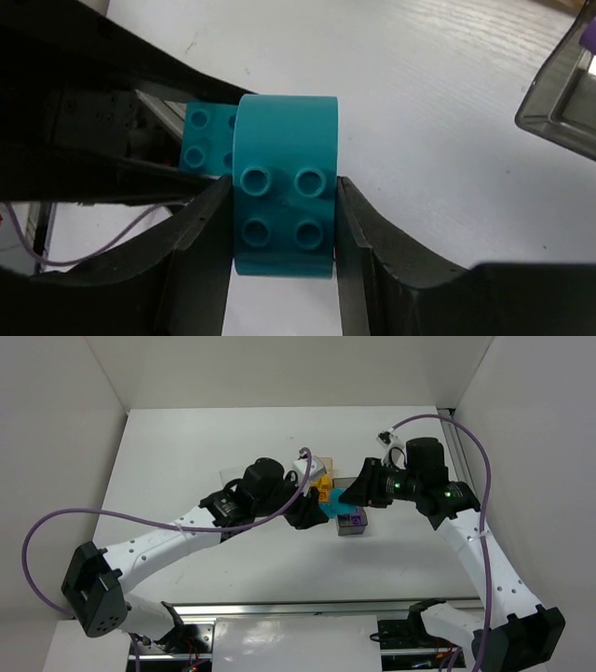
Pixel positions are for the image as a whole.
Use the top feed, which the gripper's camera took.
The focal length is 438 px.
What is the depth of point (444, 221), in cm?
36.4
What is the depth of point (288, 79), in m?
0.478
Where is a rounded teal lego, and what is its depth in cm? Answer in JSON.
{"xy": [282, 198], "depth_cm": 12.9}
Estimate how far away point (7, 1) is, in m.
0.143
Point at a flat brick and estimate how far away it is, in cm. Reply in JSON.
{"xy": [204, 138], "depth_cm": 18.7}
